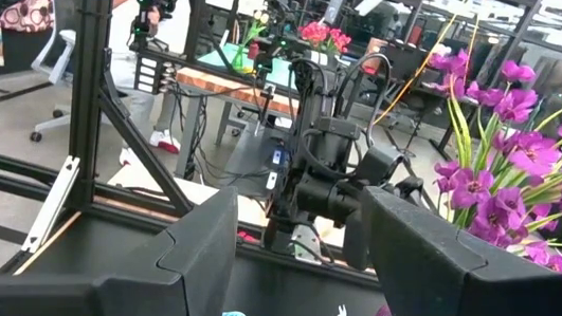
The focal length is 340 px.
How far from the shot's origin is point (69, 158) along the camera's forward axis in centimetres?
55.9

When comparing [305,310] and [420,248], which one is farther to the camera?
[305,310]

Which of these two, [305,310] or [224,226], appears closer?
[224,226]

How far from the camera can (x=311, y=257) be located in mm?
643

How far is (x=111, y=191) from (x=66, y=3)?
2.002 metres

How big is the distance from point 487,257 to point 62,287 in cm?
6.7

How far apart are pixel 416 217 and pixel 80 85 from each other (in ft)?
1.848

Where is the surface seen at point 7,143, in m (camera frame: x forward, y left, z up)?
(2.125, 1.732, 0.094)

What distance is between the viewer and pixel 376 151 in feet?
1.340

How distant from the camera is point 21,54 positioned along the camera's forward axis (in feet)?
9.528

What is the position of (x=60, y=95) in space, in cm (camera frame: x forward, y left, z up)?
(296.0, 194.4, 55.2)

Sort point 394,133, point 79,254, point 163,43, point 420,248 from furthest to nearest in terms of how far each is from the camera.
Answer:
point 394,133, point 163,43, point 79,254, point 420,248

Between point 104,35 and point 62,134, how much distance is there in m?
2.311

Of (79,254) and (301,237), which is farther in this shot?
(301,237)

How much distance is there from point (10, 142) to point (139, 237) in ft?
7.103

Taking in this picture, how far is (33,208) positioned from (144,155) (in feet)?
0.791

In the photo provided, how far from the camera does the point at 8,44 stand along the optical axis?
110.01 inches

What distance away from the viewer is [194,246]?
0.221 feet

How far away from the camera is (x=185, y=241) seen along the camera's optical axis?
0.069m

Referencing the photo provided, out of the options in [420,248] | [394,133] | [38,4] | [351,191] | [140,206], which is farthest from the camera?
[394,133]

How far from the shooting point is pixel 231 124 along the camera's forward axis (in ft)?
9.807

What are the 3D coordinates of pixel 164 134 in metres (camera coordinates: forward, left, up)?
(2.441, 0.834, 0.169)

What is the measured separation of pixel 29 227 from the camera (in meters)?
0.578
